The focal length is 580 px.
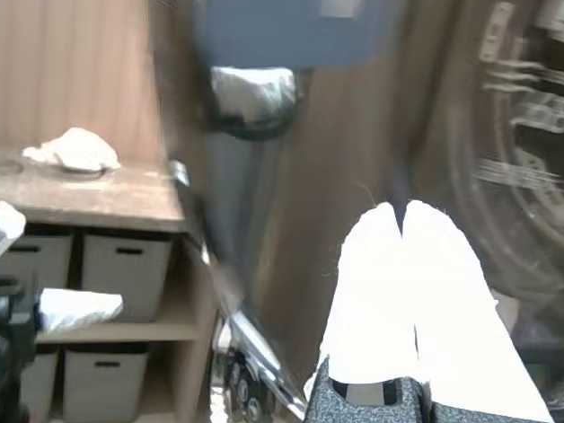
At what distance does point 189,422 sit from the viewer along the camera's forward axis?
194.9 cm

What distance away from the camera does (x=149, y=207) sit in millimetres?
1719

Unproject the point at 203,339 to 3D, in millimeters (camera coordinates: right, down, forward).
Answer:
(-230, 382, 1772)

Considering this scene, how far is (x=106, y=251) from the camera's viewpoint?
1.787 m

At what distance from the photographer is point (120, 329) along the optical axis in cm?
182.8

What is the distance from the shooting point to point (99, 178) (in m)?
1.870

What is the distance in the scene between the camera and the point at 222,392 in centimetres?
158.7

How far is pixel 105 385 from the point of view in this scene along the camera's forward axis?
1.960 m

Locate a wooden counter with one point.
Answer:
[9, 181]

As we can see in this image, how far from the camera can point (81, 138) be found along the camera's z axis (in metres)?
1.796
